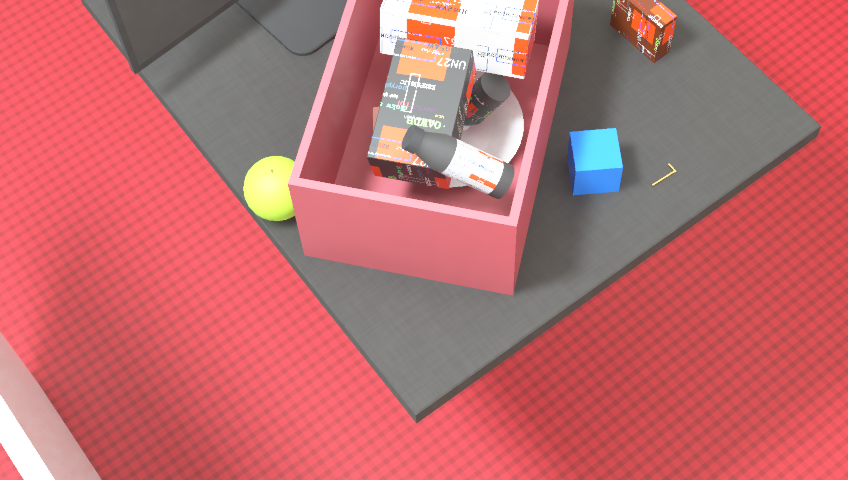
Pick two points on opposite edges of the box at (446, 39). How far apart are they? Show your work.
Actual size ~ 19.1 cm
Edges: (380, 39), (533, 39)
Size in pixels = 533 - 380 = 153 px
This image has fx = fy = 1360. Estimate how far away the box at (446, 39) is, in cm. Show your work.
Distance = focal length * actual size / size in pixels = 1360 * 19.1 / 153 = 169.8 cm
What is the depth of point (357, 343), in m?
1.61
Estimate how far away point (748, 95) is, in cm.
175.7
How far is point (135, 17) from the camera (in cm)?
163.2
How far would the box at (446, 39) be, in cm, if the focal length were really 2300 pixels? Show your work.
Distance = focal length * actual size / size in pixels = 2300 * 19.1 / 153 = 287.1 cm
